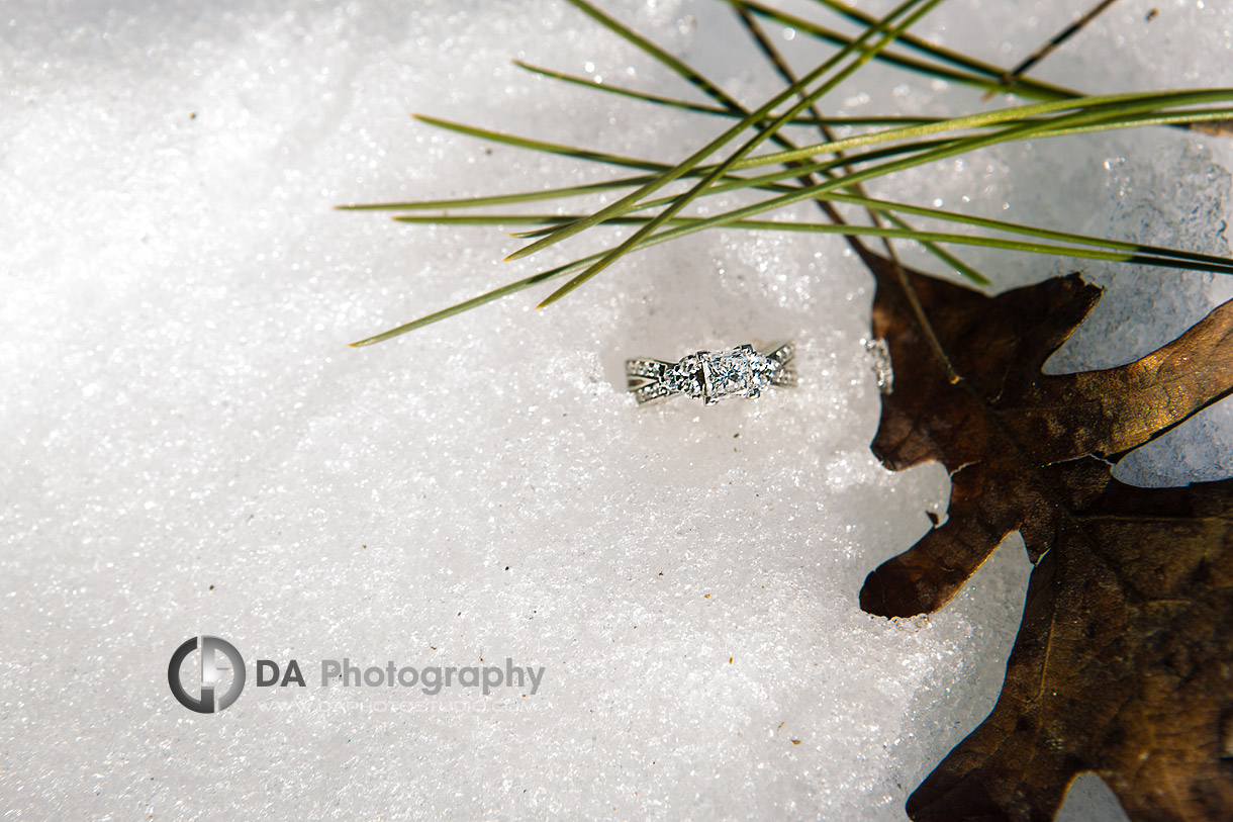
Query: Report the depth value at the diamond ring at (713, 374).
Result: 10cm.
